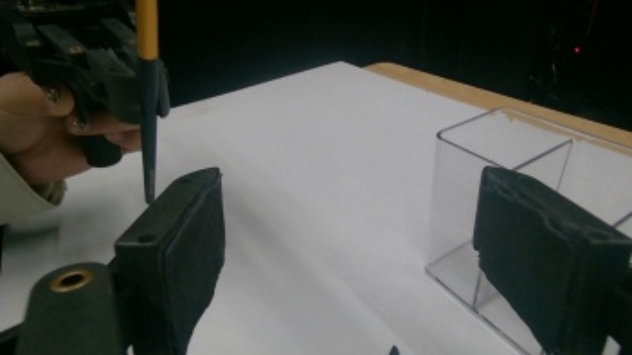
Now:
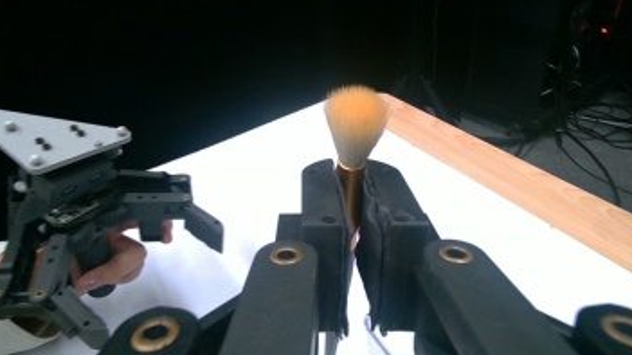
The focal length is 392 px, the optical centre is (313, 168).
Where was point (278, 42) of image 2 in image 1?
[275, 35]
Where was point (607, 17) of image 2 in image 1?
[580, 36]
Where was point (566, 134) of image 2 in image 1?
hidden
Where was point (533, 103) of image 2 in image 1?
hidden
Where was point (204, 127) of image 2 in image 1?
hidden
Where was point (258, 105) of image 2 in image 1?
hidden
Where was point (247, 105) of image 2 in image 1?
hidden
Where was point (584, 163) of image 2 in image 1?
hidden
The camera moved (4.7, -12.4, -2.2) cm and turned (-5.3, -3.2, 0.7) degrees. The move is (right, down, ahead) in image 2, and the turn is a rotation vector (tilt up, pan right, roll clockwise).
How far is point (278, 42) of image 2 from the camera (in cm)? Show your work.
Match in image 1: (275, 35)
Lens distortion: small
Corrected for the turn = (275, 35) rotated by (5.3, 3.2, -0.7) degrees = (294, -6)
Shift in y = -6 - 42 = -48 px
Pixels from centre = -6 - 168 = -174 px
Depth = (focal length * move down - pixels from centre * move ahead) / shift = (392 * (-12.4) - (-174) * (-2.2)) / (-48) = (-4860.8 - 382.8) / (-48) = -5243.6 / (-48) = 109.2 cm
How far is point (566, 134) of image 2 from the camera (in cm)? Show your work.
Match in image 1: hidden, so can't triangulate
Estimated depth ~ 163.8 cm
